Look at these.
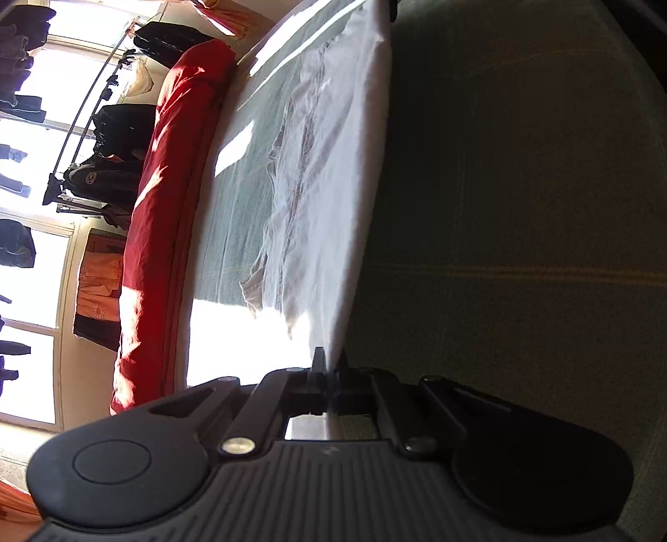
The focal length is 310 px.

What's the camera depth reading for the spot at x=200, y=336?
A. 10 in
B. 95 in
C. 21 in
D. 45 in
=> C
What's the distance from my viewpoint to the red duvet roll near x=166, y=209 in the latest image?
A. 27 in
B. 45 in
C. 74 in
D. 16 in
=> A
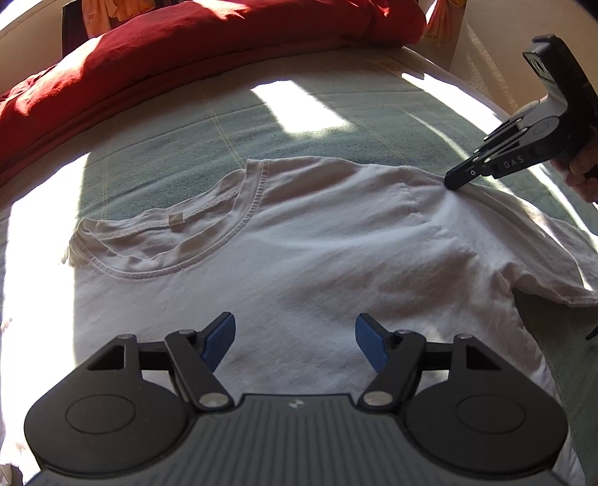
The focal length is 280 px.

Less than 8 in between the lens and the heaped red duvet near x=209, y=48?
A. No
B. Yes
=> A
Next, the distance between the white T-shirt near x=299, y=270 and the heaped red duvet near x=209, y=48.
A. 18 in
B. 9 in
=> A
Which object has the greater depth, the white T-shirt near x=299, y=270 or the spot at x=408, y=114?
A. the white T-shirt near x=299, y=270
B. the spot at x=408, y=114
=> B
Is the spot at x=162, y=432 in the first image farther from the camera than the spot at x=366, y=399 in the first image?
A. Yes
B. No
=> B
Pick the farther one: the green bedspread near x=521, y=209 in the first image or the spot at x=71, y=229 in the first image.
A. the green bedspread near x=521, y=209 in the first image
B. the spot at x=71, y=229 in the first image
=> B
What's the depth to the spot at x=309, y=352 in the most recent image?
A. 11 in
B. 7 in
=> B
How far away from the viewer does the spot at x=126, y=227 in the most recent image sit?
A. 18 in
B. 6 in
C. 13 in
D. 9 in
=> D
